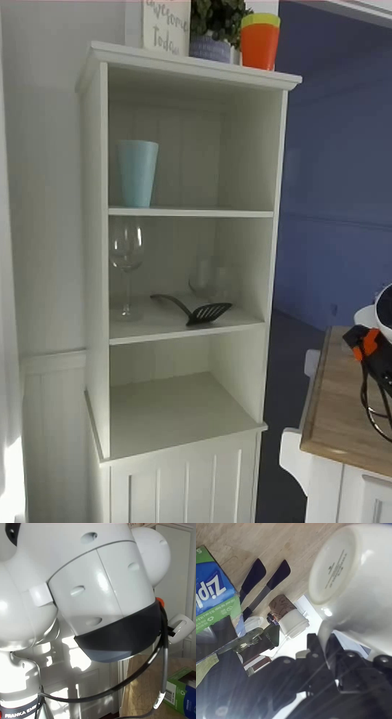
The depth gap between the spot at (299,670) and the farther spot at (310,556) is 0.384 metres.
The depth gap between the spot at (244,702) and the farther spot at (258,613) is 0.517 metres.
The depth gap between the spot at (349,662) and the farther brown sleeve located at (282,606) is 0.464 metres.
